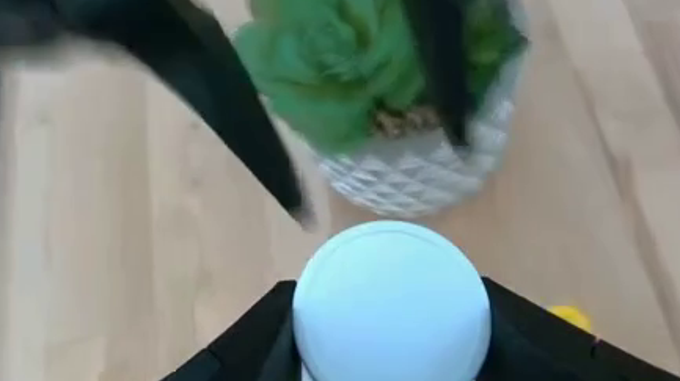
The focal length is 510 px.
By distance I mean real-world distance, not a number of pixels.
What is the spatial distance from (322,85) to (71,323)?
293 millimetres

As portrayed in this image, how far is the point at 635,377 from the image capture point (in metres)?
0.063

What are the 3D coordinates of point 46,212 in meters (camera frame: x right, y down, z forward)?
(-0.248, 0.019, 0.422)

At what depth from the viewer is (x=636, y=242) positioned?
31.4cm

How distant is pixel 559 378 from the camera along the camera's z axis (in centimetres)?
6.6

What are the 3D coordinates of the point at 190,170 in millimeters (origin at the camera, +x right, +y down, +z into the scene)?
(-119, -16, 404)

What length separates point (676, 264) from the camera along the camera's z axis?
0.305 metres

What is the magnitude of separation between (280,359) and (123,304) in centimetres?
34.3

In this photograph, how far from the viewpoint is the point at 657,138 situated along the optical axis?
333 mm

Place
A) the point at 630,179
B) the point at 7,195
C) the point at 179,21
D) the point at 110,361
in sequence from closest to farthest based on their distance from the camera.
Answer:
1. the point at 179,21
2. the point at 630,179
3. the point at 110,361
4. the point at 7,195

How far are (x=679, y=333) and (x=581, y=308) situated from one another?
0.174ft

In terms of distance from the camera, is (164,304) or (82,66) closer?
(164,304)

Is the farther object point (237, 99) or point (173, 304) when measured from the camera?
point (173, 304)

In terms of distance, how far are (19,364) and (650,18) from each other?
20.93 inches

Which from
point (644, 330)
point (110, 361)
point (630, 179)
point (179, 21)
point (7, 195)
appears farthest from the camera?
point (7, 195)

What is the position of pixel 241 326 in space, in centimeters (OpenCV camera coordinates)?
(-1.6, 2.2, 8.1)

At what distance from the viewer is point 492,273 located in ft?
1.072

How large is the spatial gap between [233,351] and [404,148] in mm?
180

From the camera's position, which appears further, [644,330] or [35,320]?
[35,320]

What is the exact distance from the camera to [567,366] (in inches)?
2.60

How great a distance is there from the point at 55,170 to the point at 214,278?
188mm

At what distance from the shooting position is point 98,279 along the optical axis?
0.390 metres

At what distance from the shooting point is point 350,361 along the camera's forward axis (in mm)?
88
